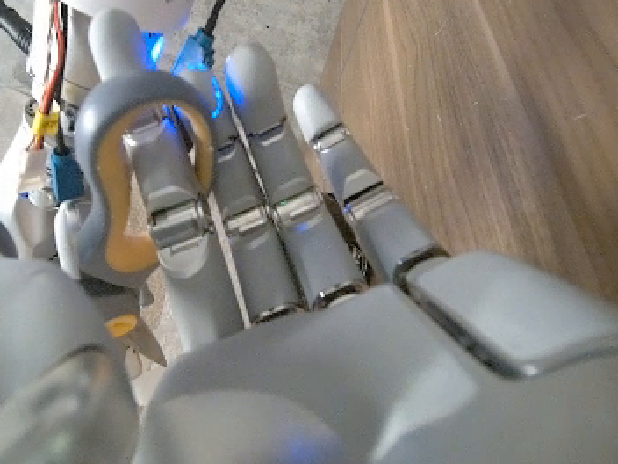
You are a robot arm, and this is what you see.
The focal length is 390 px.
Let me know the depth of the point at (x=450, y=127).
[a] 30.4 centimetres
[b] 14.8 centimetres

a

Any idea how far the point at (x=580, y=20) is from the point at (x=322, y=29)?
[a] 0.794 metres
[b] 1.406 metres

a

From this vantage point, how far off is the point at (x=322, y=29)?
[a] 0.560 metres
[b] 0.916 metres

b

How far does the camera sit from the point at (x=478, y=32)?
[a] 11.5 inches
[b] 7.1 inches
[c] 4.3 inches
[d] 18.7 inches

a

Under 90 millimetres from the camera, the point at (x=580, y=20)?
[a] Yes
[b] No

b

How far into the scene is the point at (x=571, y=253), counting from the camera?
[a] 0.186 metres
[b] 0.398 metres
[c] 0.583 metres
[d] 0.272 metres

a

